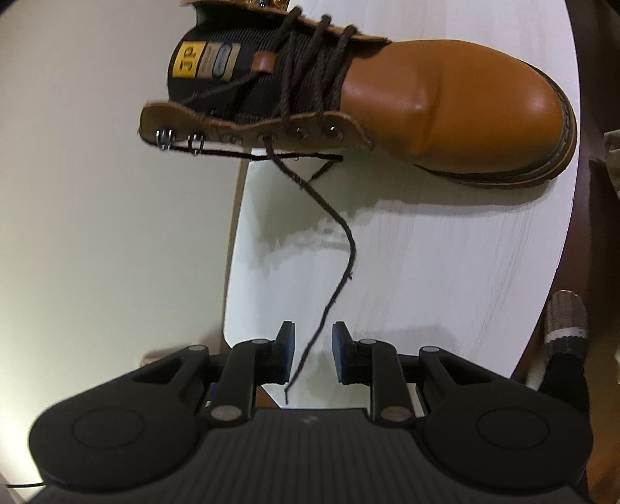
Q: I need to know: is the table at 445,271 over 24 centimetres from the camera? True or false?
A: False.
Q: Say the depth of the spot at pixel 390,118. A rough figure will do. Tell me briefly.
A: Estimated at 12 centimetres.
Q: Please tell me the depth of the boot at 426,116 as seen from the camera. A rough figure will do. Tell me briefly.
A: 11 centimetres.
